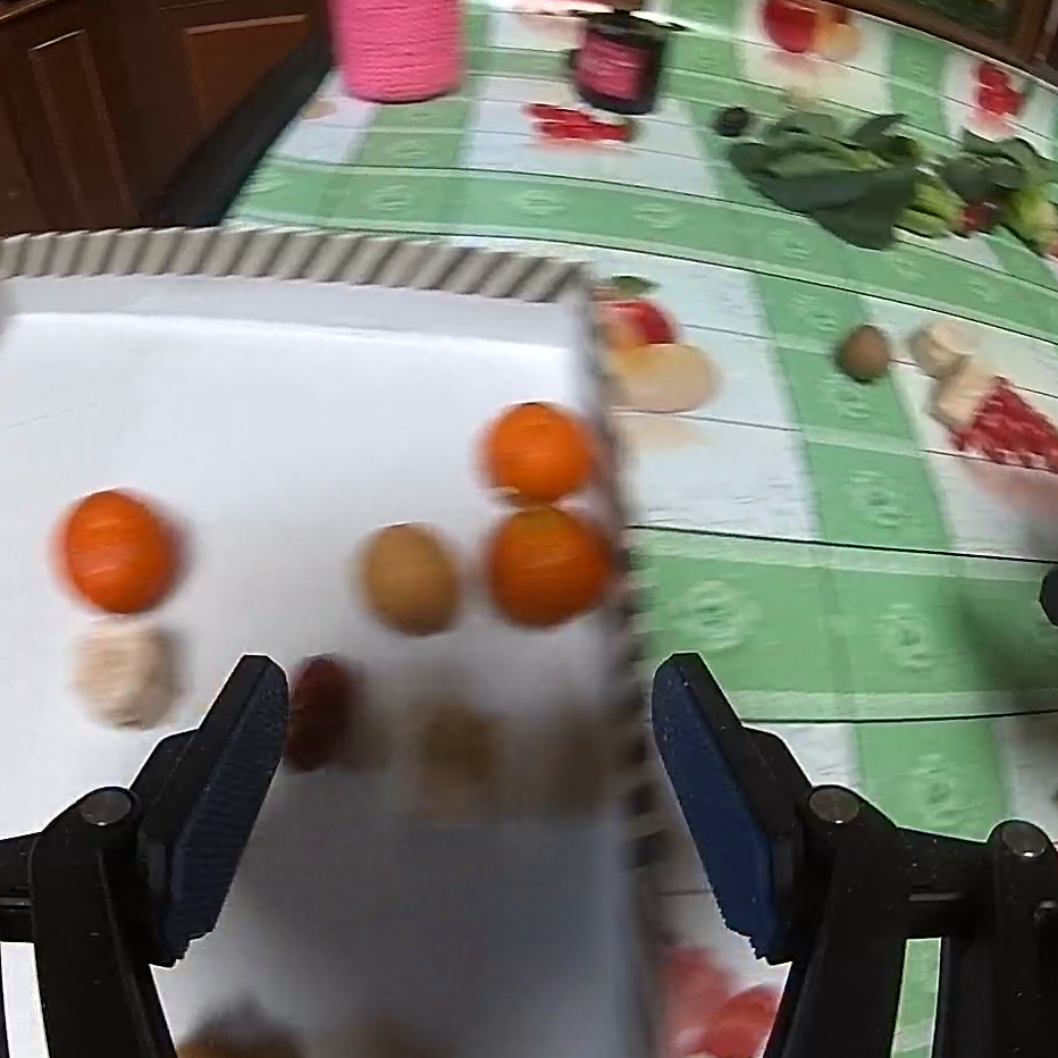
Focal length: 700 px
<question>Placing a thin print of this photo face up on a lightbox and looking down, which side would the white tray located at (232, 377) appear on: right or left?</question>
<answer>left</answer>
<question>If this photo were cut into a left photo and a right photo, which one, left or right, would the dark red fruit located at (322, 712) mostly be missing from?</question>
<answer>right</answer>
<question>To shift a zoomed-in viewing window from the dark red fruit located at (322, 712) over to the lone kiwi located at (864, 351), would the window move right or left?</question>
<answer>right</answer>
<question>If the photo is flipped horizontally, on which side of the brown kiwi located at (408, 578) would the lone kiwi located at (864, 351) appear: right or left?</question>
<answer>left</answer>
